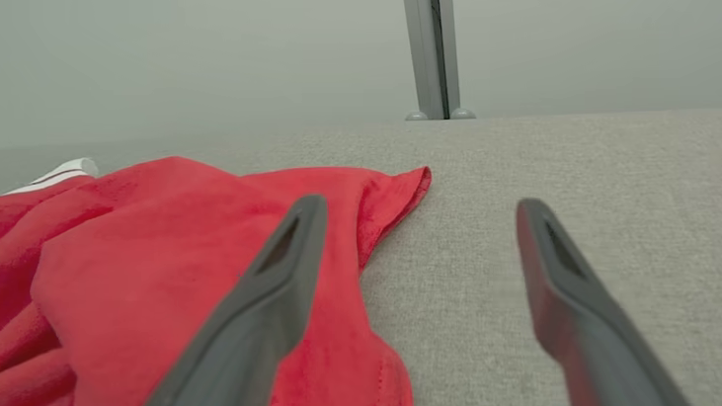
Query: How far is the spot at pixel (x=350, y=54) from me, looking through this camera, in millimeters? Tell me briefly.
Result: Close to 687 millimeters.
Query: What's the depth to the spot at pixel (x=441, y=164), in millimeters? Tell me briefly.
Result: The depth is 339 millimeters.
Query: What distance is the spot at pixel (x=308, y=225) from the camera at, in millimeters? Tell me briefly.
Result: 97 millimeters or so.
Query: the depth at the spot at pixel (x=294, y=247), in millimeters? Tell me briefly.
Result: Around 91 millimeters.
